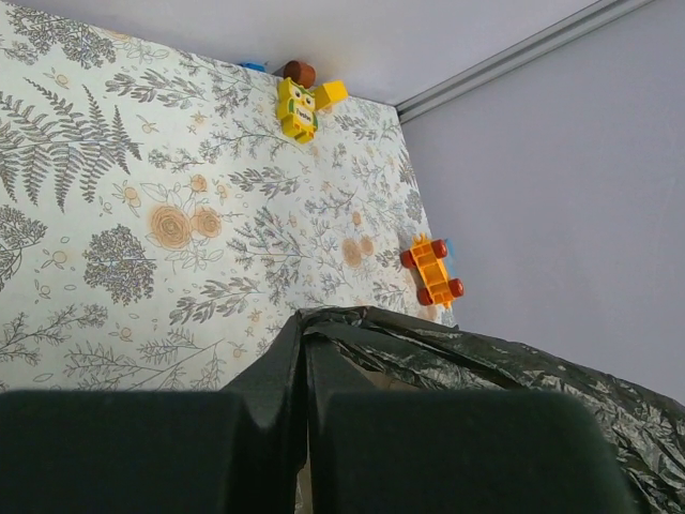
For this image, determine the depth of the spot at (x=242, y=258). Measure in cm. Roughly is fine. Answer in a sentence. The distance between the lens and the spot at (x=242, y=258) is 45 centimetres.
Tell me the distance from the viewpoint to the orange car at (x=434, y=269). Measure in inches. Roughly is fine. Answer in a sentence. From where the picture was taken, the orange car at (x=434, y=269) is about 27 inches away.
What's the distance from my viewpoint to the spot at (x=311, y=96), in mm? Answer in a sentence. The camera is separated from the spot at (x=311, y=96) by 582 millimetres.
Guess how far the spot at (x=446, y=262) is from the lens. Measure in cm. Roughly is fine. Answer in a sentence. From where the picture was taken, the spot at (x=446, y=262) is about 71 centimetres away.
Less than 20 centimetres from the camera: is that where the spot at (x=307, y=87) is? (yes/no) No
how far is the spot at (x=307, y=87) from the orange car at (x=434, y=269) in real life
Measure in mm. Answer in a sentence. Going straight from the orange car at (x=434, y=269) to the spot at (x=307, y=87) covers 311 millimetres.
